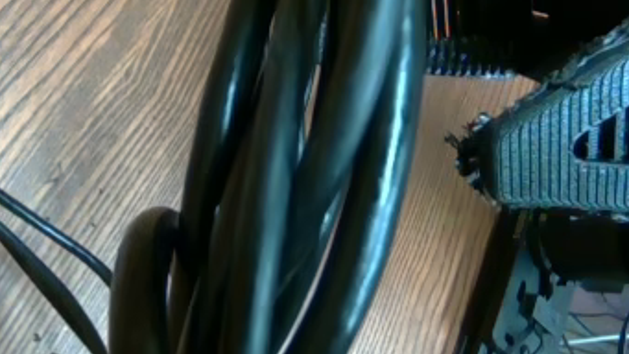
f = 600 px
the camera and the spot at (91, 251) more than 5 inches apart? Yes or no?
yes

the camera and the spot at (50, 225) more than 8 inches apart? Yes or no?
yes

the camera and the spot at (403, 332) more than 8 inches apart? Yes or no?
yes

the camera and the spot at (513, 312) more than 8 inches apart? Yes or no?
yes

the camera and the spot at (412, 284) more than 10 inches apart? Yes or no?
yes

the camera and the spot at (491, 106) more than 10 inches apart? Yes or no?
yes

